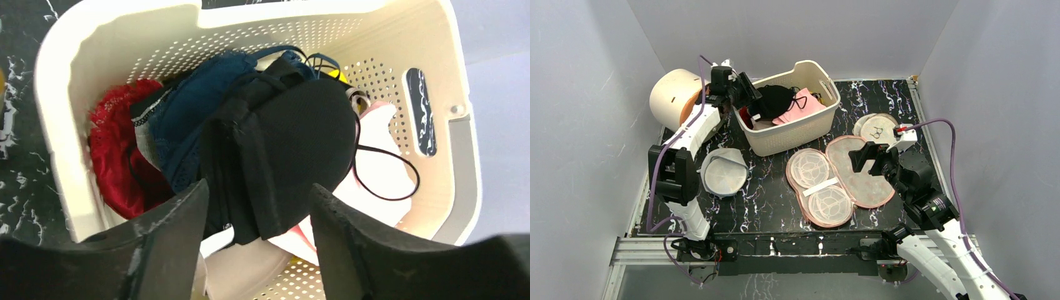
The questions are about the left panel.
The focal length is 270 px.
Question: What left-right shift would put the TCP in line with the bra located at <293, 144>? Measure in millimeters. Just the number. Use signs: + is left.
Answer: -25

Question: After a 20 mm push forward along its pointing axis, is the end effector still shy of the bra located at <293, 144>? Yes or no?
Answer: Yes

